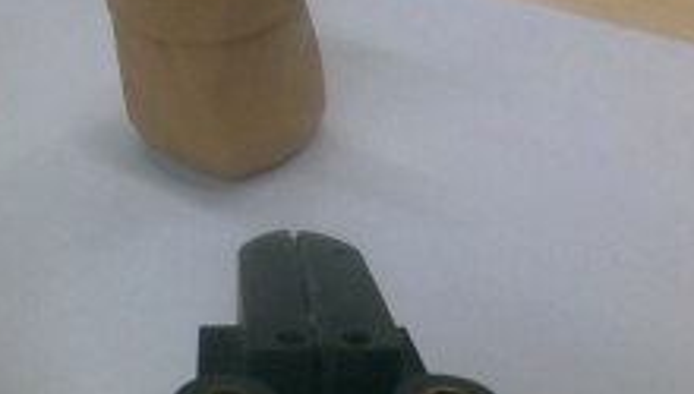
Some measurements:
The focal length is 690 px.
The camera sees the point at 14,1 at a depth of 0.40 metres.
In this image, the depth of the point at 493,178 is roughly 0.28 metres.
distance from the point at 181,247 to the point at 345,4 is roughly 0.20 metres
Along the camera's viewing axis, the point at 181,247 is 0.25 metres out.
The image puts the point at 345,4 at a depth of 0.39 metres.
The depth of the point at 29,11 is 0.39 metres.
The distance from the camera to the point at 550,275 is 0.24 metres.
